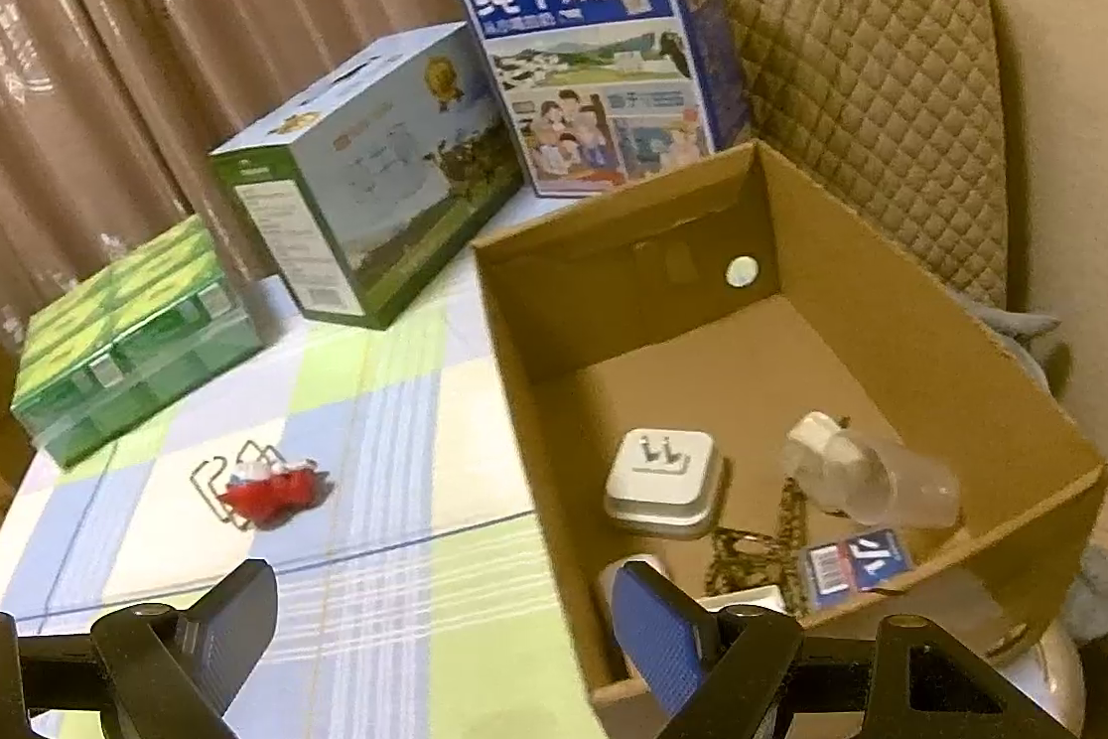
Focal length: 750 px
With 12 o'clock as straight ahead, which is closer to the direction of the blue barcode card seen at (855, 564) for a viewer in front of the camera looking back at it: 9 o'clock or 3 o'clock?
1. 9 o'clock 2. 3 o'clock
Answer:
1. 9 o'clock
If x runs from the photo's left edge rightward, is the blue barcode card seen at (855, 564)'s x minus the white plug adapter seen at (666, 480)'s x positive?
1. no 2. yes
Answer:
2. yes
